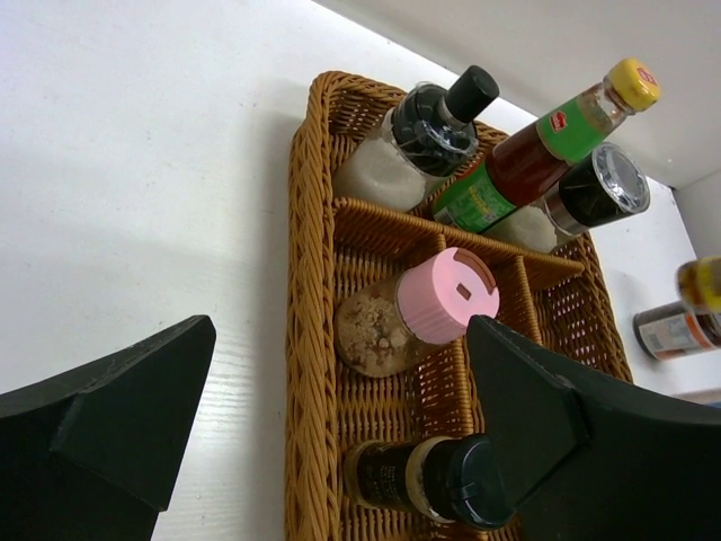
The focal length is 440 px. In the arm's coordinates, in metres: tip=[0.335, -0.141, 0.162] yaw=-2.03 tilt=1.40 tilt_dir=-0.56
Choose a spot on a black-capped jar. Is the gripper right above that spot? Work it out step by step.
Black-capped jar: pixel (434, 479)
Spot straight below the gripper: (222, 405)
Gap right in the picture: about 0.076 m
Gap up in the picture: about -0.044 m
Picture right, in the arm's axes = (cos(yaw), sin(yaw)) = (cos(-2.03), sin(-2.03)) = (-0.443, -0.896)
Picture up, in the arm's axes = (-sin(yaw), cos(yaw)) = (0.896, -0.443)
Move = gap right * picture right + gap up * picture up = 0.076 * (-0.443, -0.896) + (-0.044) * (0.896, -0.443) = (-0.073, -0.049) m
Goal = tip + move = (0.335, -0.141) + (-0.073, -0.049) = (0.262, -0.190) m
Length of the move = sqrt((-0.073)^2 + (-0.049)^2) = 0.088 m
Lined up (within 0.02 m)? 0.088 >= 0.02, so no
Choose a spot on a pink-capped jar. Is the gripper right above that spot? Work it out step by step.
Pink-capped jar: pixel (423, 307)
Spot straight below the gripper: (222, 405)
Gap right in the picture: about 0.073 m
Gap up in the picture: about 0.039 m
Picture right, in the arm's axes = (cos(yaw), sin(yaw)) = (cos(-2.03), sin(-2.03)) = (-0.443, -0.896)
Picture up, in the arm's axes = (-sin(yaw), cos(yaw)) = (0.896, -0.443)
Move = gap right * picture right + gap up * picture up = 0.073 * (-0.443, -0.896) + 0.039 * (0.896, -0.443) = (0.003, -0.083) m
Goal = tip + move = (0.335, -0.141) + (0.003, -0.083) = (0.338, -0.224) m
Length of the move = sqrt(0.003^2 + (-0.083)^2) = 0.083 m
Lined up (within 0.02 m)? 0.083 >= 0.02, so no
